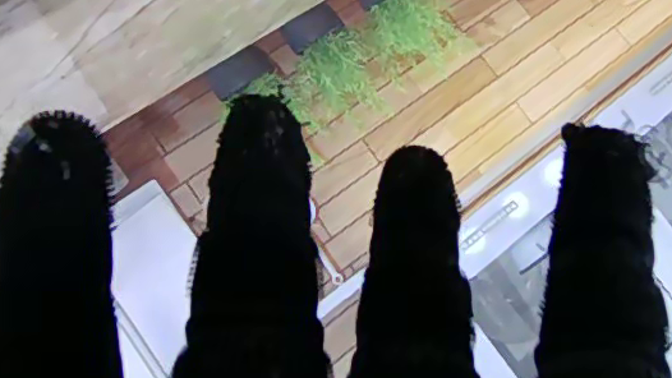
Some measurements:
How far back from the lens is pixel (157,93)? 449 mm.
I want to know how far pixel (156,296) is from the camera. 586 mm.
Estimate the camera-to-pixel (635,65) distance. 687 mm.
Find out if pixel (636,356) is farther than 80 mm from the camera Yep.
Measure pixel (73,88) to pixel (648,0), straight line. 614 mm.
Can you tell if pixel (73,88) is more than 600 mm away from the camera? Nope.
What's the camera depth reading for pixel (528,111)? 660 mm.
